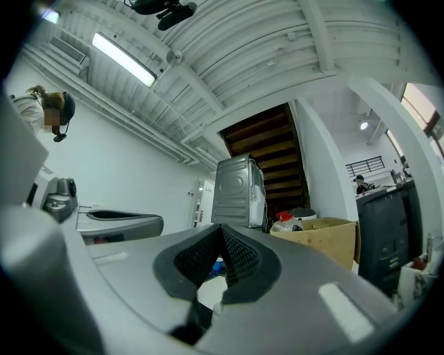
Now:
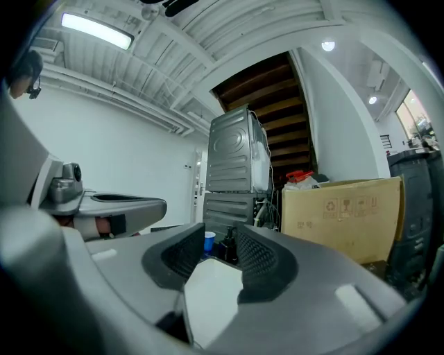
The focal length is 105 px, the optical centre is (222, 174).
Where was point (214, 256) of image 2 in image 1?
[222, 274]
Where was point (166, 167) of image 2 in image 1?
[171, 193]
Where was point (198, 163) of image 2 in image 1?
[199, 190]
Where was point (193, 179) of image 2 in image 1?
[194, 206]
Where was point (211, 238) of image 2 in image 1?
[220, 262]
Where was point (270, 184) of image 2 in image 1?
[265, 219]
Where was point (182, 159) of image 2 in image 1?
[185, 186]
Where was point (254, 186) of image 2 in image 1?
[251, 222]
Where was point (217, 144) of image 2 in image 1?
[222, 185]
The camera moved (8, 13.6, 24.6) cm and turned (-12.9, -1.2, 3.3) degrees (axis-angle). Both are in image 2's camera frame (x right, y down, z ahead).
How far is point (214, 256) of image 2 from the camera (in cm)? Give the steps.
In image 1: (222, 274)
Lens distortion: too large to triangulate
Estimated depth ~ 38.0 cm
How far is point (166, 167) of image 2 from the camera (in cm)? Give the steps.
In image 1: (171, 193)
Lens distortion: small
Corrected for the turn = (171, 193) rotated by (12.9, 1.2, -3.3) degrees = (175, 172)
Disparity in x = 175 - 166 = 9 px, too small to triangulate
Estimated depth ~ 208.4 cm
